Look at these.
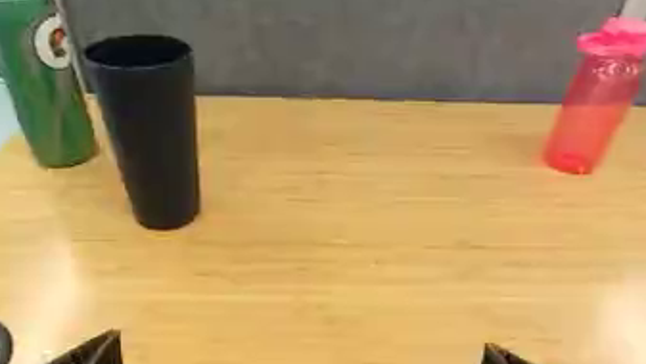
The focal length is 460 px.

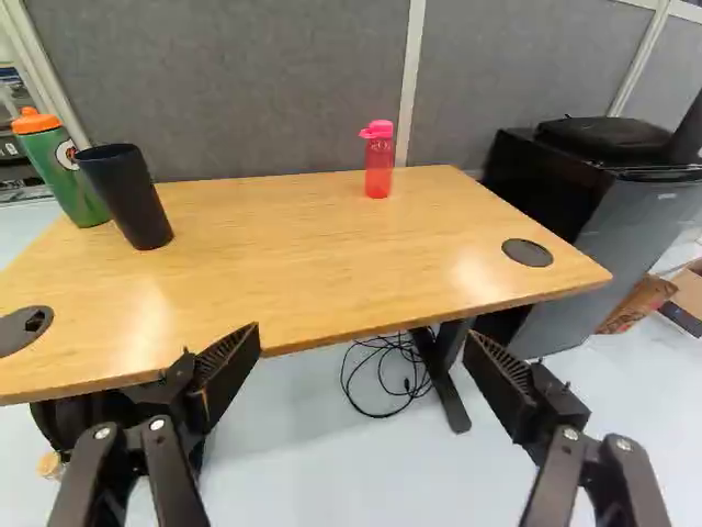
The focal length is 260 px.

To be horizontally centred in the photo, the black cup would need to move right.
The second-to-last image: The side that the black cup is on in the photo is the left.
